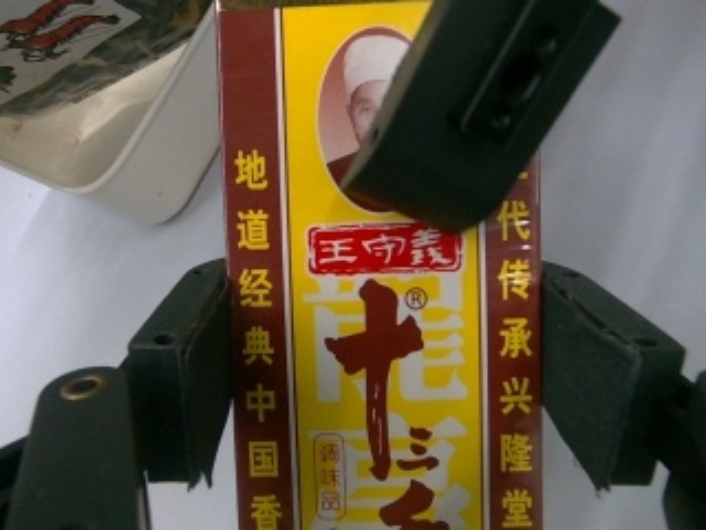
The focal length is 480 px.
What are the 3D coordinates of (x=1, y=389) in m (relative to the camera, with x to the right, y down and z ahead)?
(-0.191, 0.068, 0.249)

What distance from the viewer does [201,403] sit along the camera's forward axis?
67 mm

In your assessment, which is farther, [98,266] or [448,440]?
[98,266]

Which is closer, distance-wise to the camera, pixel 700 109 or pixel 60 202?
pixel 700 109

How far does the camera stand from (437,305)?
80 mm

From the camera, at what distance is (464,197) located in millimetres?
70

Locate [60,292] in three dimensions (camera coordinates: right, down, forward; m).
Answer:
(-0.162, 0.015, 0.256)

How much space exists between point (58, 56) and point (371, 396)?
19.8 cm

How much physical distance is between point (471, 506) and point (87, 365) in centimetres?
21.1

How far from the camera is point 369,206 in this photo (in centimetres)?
8.0

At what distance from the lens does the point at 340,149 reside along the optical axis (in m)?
0.079

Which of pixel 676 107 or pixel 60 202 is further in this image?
pixel 60 202

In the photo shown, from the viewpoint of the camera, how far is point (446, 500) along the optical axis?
0.082 meters

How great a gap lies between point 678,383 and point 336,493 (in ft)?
0.176

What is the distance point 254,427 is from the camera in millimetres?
81

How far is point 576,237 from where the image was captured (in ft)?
0.530

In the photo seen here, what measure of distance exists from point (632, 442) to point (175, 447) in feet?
0.200

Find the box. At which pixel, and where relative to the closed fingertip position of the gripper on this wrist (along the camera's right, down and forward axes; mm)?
(380, 365), offset (1, 9, -33)
